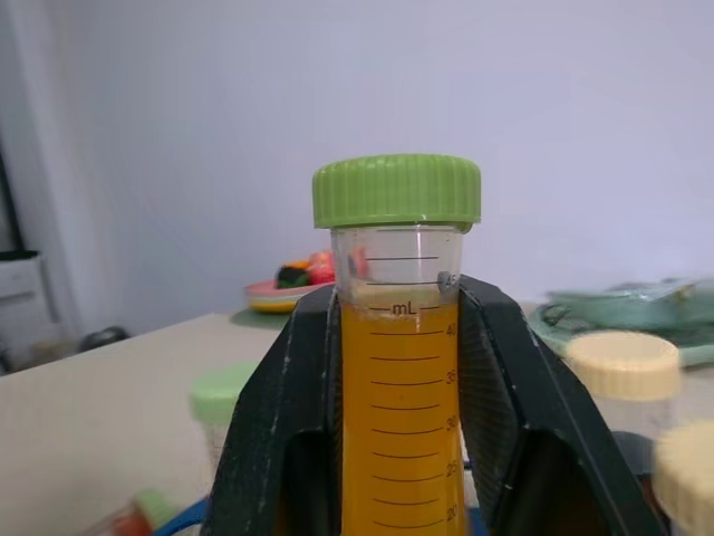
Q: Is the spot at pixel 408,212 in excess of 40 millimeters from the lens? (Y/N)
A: Y
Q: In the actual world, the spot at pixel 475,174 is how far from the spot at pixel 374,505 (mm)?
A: approx. 67 millimeters
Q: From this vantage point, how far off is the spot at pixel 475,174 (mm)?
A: approx. 81 millimeters
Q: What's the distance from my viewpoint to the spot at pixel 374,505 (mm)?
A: approx. 87 millimeters
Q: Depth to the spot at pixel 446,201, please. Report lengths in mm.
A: approx. 75 millimeters
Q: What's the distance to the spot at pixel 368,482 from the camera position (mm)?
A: approx. 87 millimeters
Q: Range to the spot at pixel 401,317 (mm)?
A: approx. 79 millimeters
